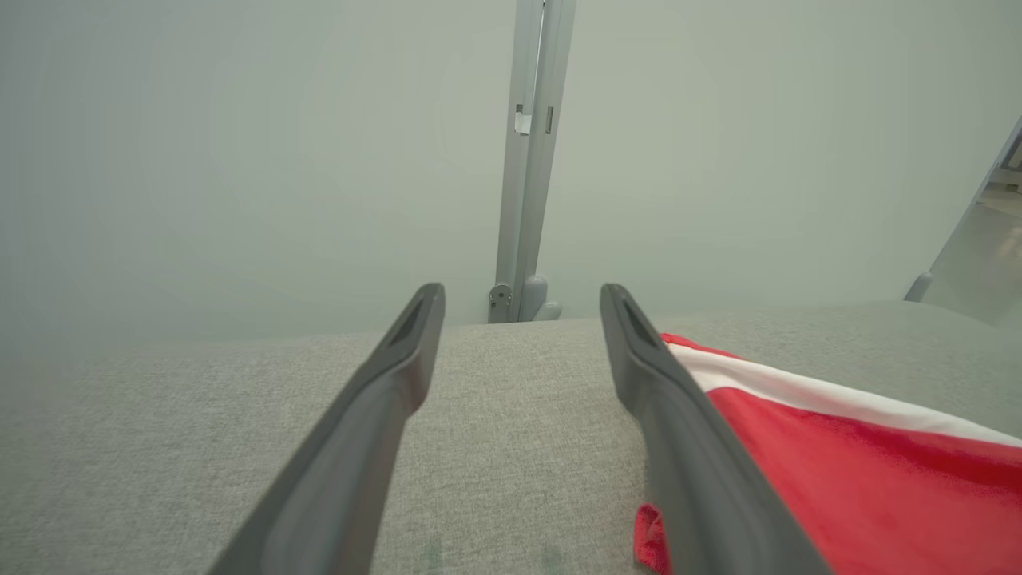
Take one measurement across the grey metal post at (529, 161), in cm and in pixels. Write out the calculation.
True size ≈ 7.0 cm
Edge pixels: (504, 159), (552, 163)
Size in pixels = √((552 − 504)² + (163 − 159)²) = 48 px
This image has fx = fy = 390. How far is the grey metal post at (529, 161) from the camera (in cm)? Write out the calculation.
Distance = focal length × true size ÷ size in pixels = 390 × 7.0 ÷ 48 = 56.9 cm
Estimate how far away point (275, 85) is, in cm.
42.4
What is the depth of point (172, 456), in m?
0.181
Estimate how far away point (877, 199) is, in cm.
71.6
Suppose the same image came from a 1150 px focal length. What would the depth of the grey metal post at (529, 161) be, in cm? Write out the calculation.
Distance = focal length × true size ÷ size in pixels = 1150 × 7.0 ÷ 48 = 167.7 cm
